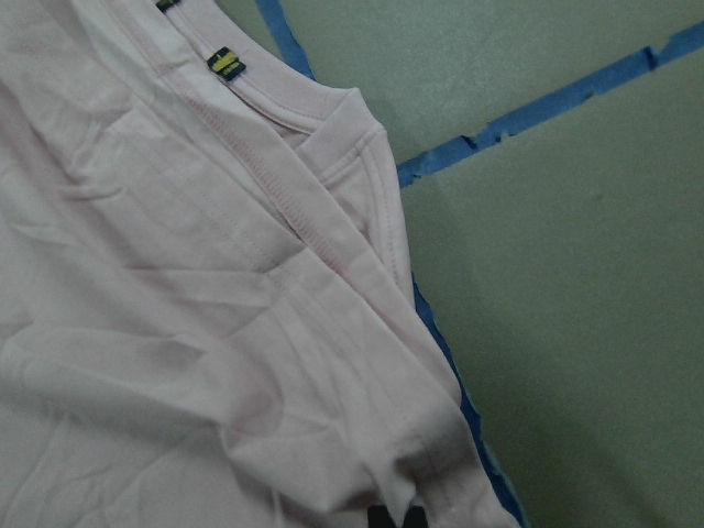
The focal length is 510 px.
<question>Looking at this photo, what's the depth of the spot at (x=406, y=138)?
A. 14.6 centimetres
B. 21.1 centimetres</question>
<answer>B</answer>
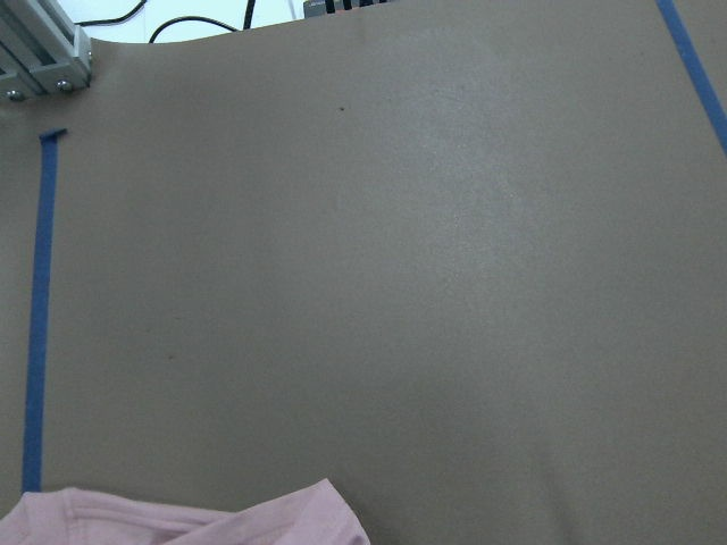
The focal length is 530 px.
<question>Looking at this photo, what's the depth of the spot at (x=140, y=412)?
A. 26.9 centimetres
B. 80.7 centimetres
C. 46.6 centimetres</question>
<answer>A</answer>
